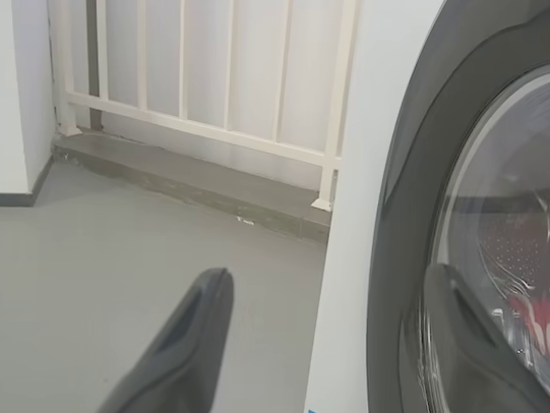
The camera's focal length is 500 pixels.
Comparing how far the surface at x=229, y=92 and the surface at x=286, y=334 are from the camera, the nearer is the surface at x=286, y=334.
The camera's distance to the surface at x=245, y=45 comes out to 129 cm.
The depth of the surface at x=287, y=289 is 119 cm.
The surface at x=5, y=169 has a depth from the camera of 144 cm.
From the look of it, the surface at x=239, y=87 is 136 cm from the camera.
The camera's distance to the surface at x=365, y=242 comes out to 54 cm.
